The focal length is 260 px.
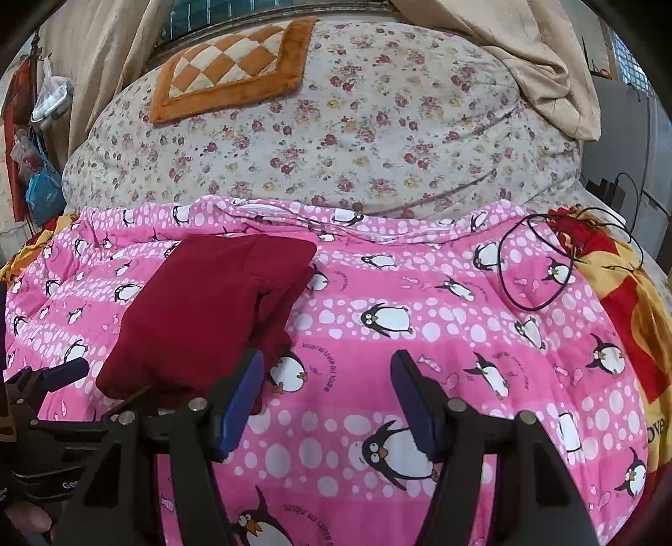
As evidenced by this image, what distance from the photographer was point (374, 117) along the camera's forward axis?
0.41 meters

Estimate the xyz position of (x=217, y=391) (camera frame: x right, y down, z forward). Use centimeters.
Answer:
(-3.8, 3.7, 8.1)

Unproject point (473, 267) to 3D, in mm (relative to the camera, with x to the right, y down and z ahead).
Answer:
(224, -29, 339)

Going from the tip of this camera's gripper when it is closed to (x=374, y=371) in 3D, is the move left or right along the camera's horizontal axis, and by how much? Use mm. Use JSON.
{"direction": "right", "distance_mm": 40}

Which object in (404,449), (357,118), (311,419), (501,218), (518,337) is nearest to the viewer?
(404,449)

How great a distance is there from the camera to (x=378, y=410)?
173 millimetres

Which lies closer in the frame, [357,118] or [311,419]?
[311,419]

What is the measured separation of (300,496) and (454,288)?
0.924 ft

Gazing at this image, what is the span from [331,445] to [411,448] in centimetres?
5.6

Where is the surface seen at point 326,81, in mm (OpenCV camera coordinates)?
(4, -412, 395)

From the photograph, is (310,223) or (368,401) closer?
(368,401)

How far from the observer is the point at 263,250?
0.957ft

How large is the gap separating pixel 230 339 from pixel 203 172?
44.7cm

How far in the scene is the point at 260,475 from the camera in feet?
0.45

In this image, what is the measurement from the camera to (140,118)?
439mm

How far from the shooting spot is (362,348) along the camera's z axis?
0.735ft

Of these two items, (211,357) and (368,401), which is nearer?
(211,357)

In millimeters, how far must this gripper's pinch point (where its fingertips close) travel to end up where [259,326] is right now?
81

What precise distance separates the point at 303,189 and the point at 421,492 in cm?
45.4

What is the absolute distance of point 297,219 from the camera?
424 millimetres

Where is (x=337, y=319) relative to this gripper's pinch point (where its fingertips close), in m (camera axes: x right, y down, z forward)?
(0.011, -0.004, 0.129)

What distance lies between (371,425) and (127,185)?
0.75 meters

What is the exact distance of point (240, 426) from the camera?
7.7 cm

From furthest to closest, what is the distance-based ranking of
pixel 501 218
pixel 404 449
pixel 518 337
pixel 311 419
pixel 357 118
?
pixel 357 118
pixel 501 218
pixel 518 337
pixel 311 419
pixel 404 449

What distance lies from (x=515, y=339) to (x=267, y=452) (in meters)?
0.26

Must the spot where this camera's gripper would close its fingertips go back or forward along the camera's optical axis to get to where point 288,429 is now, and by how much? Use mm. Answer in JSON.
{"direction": "forward", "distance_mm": 35}

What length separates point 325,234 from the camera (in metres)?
0.43
